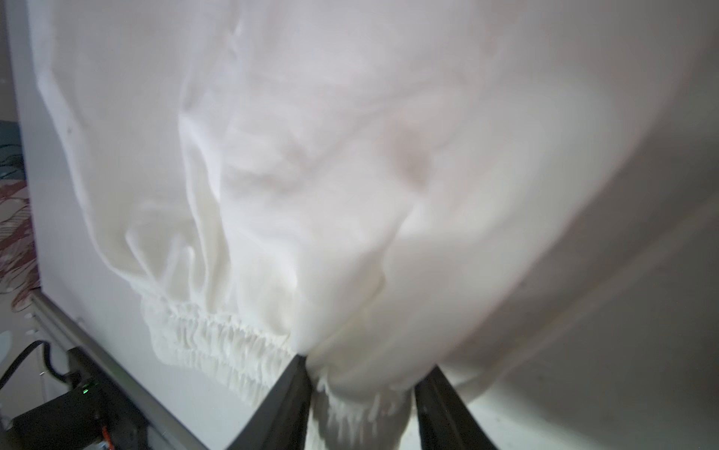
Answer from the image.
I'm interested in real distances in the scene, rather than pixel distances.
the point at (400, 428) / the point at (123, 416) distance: 35.2 centimeters.
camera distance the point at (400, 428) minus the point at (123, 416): -18.6 centimeters.
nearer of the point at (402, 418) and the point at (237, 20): The point at (402, 418).
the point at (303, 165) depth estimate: 9.7 centimeters.
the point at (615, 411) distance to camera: 8.5 centimeters.
